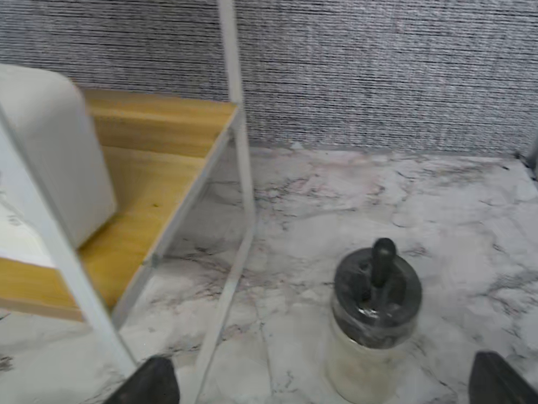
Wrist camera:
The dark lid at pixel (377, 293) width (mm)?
63 mm
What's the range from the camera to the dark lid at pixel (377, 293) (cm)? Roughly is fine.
25 cm
